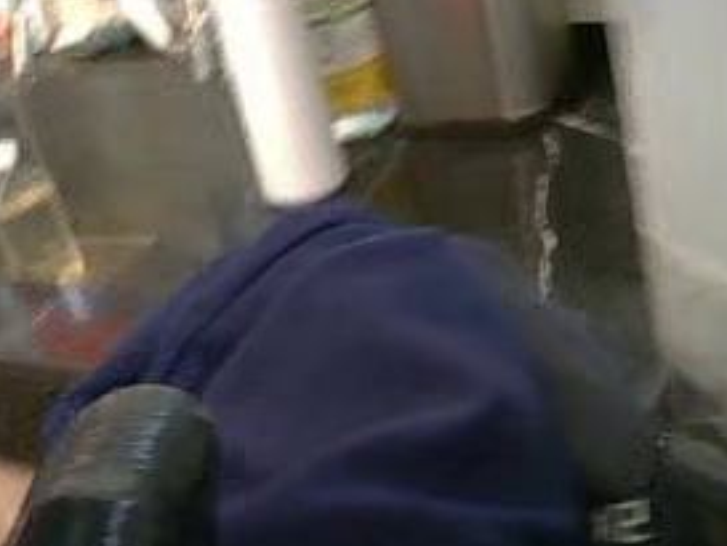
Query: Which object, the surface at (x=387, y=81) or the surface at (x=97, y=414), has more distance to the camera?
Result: The surface at (x=387, y=81).
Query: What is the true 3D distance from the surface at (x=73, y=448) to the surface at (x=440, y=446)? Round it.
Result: 8 centimeters.
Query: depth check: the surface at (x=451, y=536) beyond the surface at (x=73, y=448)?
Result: Yes.
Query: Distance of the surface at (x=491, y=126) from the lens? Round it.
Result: 76 centimeters.
